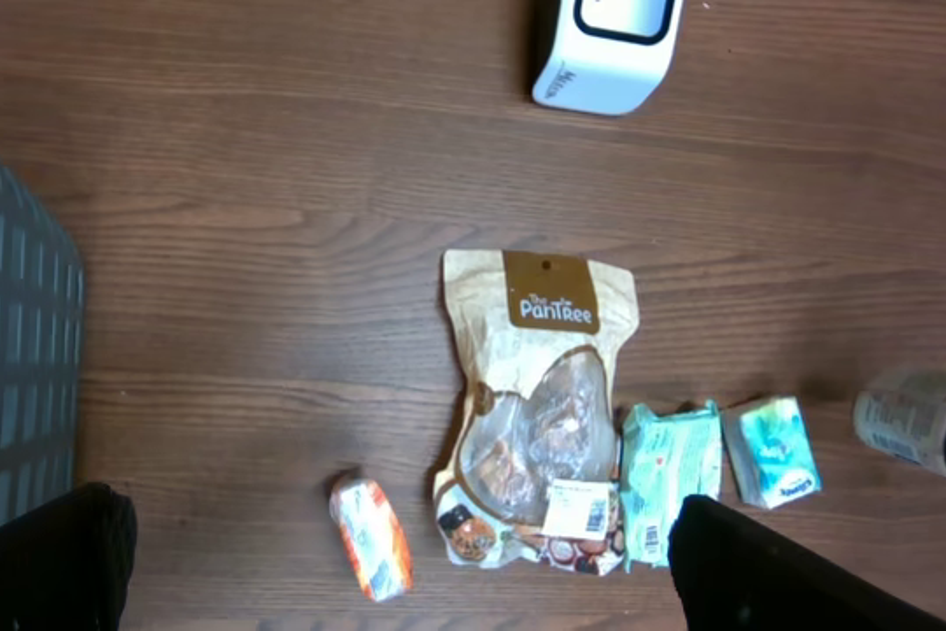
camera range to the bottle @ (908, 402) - 37.7 centimeters
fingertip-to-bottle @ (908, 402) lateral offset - right 34.2 centimeters
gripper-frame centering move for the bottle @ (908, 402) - right 34.2 centimeters, then down 14.5 centimeters
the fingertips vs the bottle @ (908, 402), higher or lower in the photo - lower
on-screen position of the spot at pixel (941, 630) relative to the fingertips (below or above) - below
